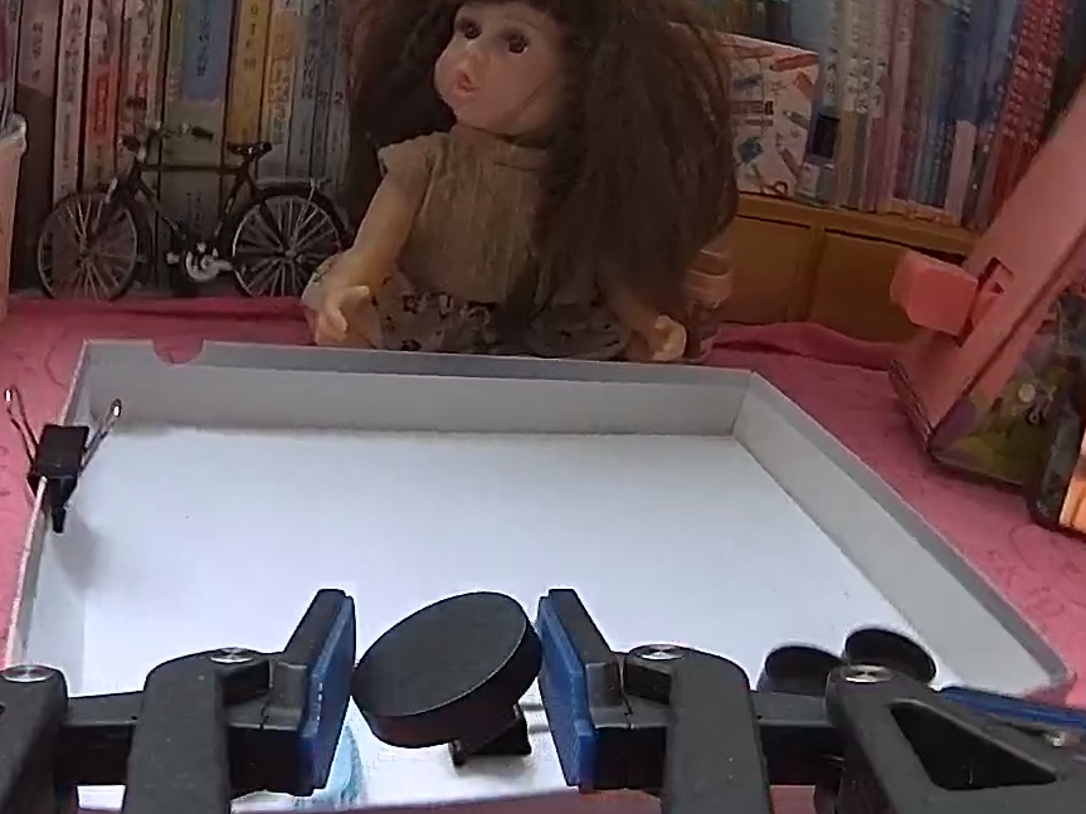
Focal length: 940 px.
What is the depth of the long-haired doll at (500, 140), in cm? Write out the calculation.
True span ≈ 19.3 cm
Edges: (351, 133), (733, 153)
Span in the image = √((733 - 351)² + (153 - 133)²) = 383 px
Distance from the camera = focal length × true span / span in the image = 940 × 19.3 / 383 = 47.4 cm
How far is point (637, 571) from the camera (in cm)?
32.5
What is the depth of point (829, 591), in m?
0.329
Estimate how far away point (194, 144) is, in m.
0.497
